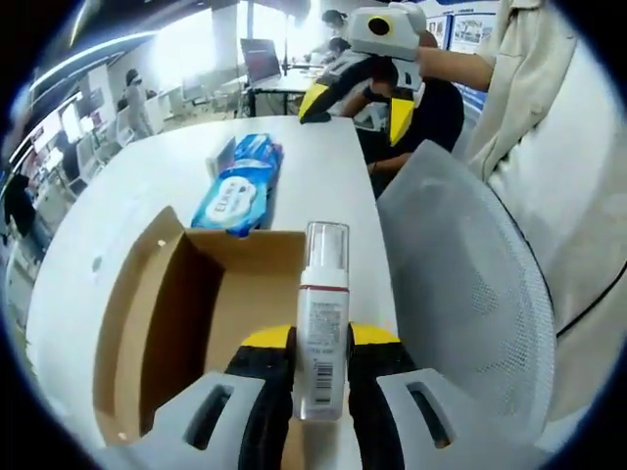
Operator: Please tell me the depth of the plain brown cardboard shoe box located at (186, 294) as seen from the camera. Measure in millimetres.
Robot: 203 mm
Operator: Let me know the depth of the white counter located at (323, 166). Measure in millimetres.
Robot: 460 mm
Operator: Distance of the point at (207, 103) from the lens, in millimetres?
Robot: 3276 mm
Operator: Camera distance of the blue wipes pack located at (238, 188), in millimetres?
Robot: 341 mm
